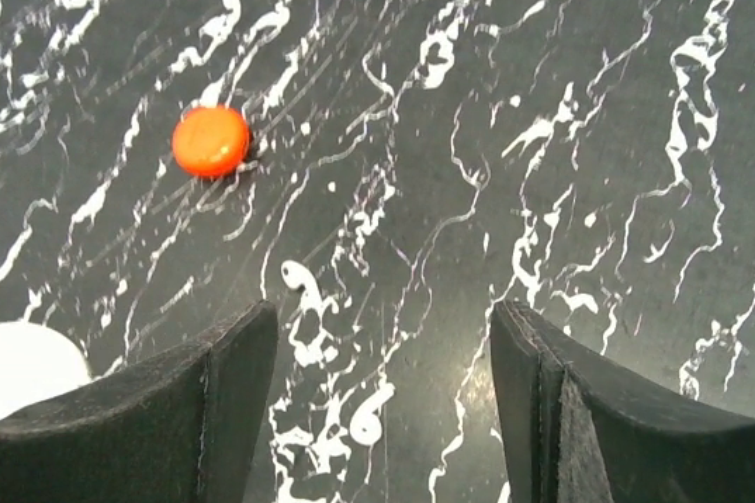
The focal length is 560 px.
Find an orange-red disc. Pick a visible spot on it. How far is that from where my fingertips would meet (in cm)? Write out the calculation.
Where the fingertips would meet: at (382, 310), depth ≈ 14.9 cm
Orange-red disc: at (210, 144), depth ≈ 34.7 cm
Forward = object depth - fingertip depth = 34.7 - 14.9 = 19.8 cm
Right of the fingertips ≈ -11.9 cm
Down from the fingertips ≈ -8.2 cm
Distance = √(forward² + right² + down²) = √(19.8² + (-11.9)² + (-8.2)²) = 24.5 cm
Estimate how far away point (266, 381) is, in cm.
13.5
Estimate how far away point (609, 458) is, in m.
0.068
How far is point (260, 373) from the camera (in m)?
0.130
